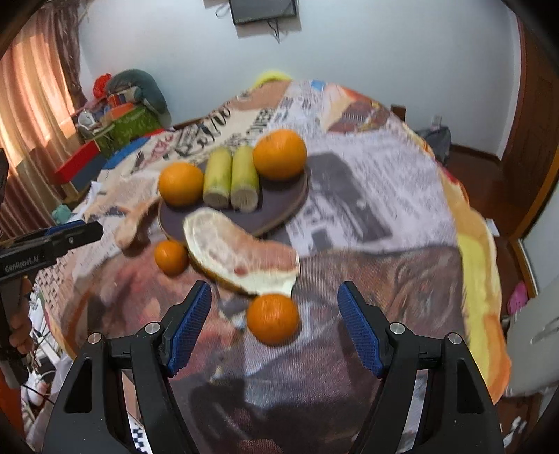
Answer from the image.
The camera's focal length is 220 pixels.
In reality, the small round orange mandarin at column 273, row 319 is 3.7 centimetres wide.
